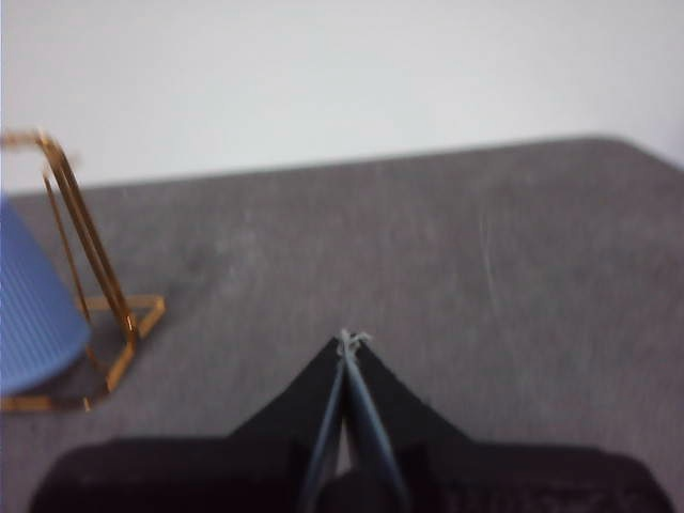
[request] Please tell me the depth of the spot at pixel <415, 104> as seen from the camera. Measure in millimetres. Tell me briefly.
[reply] 733 mm or so.
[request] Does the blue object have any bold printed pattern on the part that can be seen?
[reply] No, the visible part looks plain blue with no bold print.
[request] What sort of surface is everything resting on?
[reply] A plain dark grey surface
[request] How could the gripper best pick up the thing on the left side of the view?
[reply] Close the fingers around one of the thin metal bars of the frame and lift gently, keeping it steady.
